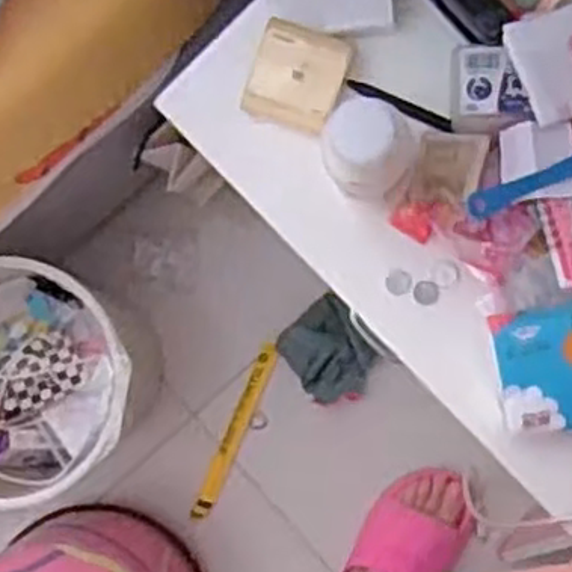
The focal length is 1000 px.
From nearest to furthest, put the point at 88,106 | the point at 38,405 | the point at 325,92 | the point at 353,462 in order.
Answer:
the point at 325,92 < the point at 88,106 < the point at 38,405 < the point at 353,462

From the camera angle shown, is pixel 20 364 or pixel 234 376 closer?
pixel 20 364

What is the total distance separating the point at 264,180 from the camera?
77.7cm

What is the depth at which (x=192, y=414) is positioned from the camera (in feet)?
4.219

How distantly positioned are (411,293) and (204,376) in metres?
0.561

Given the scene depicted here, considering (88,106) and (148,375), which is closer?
(88,106)

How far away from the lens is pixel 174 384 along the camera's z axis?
50.89 inches

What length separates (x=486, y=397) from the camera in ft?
2.506

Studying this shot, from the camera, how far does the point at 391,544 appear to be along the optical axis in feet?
4.059

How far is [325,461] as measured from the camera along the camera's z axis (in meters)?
1.257

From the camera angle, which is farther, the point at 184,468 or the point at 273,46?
the point at 184,468

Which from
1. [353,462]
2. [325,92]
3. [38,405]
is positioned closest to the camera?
[325,92]

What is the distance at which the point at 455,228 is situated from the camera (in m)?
0.735

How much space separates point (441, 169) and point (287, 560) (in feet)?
2.221

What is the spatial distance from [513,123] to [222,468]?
70.3 centimetres

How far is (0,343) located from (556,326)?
25.47 inches

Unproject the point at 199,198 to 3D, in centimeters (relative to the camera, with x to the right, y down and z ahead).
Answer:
(-10.8, -11.0, 126.6)

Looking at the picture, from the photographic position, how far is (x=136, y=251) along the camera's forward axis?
4.313ft

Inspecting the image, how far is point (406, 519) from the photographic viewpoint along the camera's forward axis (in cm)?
123.8

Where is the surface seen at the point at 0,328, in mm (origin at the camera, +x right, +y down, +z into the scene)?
(-310, 46, 1114)

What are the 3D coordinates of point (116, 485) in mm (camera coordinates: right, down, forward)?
(-213, 252, 1293)

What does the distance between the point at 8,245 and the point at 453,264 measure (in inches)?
25.91

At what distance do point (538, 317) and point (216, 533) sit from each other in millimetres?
685
